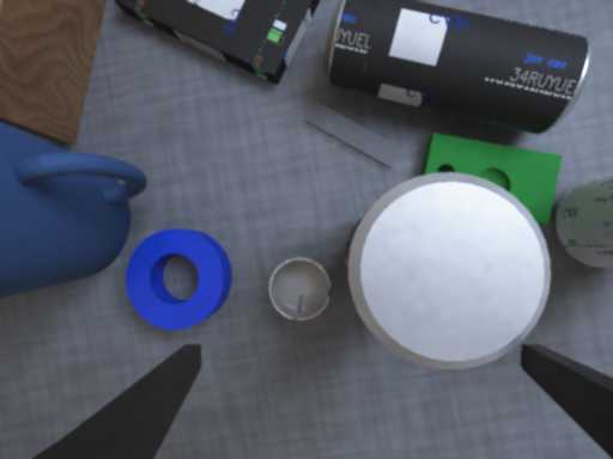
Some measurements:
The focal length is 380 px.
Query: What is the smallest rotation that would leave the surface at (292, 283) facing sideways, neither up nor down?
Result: Approx. 90 deg
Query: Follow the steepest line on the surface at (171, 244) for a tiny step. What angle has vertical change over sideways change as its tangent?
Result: Approx. 0 deg
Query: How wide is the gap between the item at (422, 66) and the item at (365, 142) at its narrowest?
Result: Approx. 0.014 metres
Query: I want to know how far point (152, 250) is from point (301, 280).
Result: Approx. 0.095 metres
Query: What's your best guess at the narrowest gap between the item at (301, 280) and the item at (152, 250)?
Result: Approx. 0.029 metres
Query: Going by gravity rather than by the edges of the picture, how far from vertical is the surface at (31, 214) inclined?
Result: Approx. 1 deg
